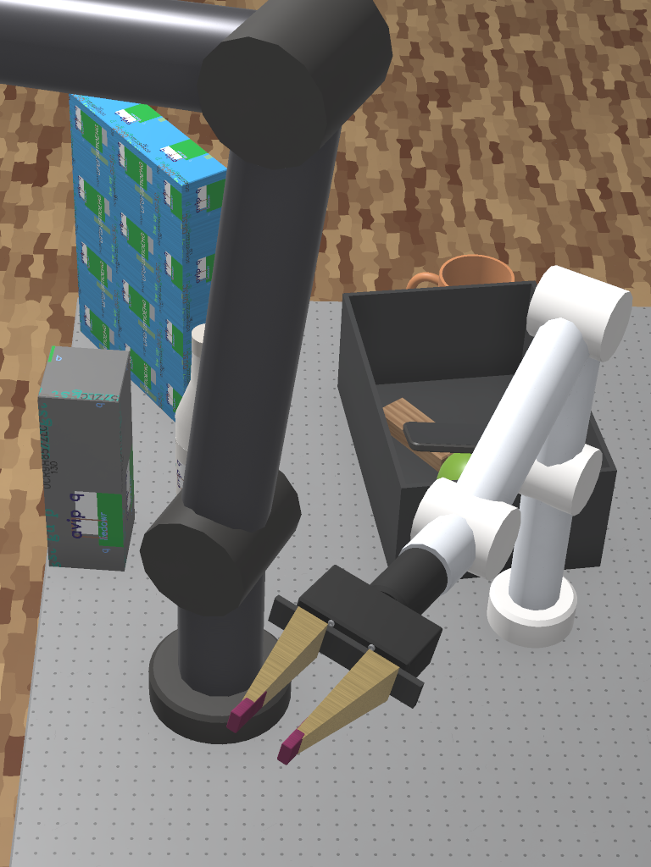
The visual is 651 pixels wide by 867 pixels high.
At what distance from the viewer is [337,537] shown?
1886 mm

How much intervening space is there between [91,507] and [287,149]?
59.5 cm

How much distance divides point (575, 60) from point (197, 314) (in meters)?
2.531

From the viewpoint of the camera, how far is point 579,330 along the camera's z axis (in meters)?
1.571

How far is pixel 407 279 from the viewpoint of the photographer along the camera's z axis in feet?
11.821

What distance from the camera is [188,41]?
1.295 metres

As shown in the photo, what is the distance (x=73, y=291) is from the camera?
3.533 m

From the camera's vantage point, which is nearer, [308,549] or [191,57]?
[191,57]

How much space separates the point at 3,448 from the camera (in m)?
3.194

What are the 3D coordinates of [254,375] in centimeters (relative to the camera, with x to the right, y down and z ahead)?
(-5.2, -4.2, 144.2)

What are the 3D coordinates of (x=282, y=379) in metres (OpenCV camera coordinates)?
(-0.032, -0.040, 1.458)

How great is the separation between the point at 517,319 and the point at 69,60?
81.4 centimetres

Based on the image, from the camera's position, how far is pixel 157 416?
6.611 feet

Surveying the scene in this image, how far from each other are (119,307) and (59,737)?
514 millimetres

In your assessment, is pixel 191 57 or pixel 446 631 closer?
pixel 191 57

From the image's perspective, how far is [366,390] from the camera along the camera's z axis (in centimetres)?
189.7
